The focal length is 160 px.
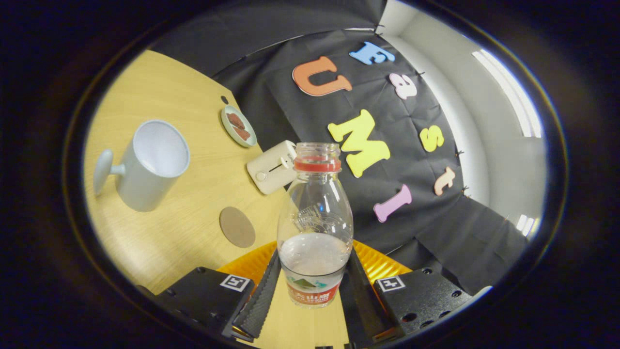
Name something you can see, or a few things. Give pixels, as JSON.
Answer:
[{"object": "white mug", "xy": [147, 165]}, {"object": "pale wooden counter", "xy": [160, 87]}]

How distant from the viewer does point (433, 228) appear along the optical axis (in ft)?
3.086

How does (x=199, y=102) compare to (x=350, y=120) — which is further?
(x=350, y=120)

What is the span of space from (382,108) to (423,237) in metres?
1.096

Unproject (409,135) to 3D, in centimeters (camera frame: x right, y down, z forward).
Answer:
(61.7, -33.6, 87.3)

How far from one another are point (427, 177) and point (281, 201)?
1.024m

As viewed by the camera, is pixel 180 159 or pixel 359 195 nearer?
pixel 180 159

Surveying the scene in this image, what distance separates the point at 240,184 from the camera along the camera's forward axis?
395 millimetres

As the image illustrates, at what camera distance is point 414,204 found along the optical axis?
37.73 inches

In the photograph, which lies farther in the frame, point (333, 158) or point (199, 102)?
point (199, 102)

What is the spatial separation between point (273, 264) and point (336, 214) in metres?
0.063

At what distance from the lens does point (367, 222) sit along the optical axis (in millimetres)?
922

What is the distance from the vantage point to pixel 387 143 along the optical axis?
857 millimetres

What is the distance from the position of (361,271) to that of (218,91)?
2.754 ft

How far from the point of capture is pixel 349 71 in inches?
29.25

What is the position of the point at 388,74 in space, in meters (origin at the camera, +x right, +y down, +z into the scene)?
(0.517, -0.846, 0.778)

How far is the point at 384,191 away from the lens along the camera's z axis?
899 mm

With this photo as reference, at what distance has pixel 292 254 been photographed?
10.0 cm
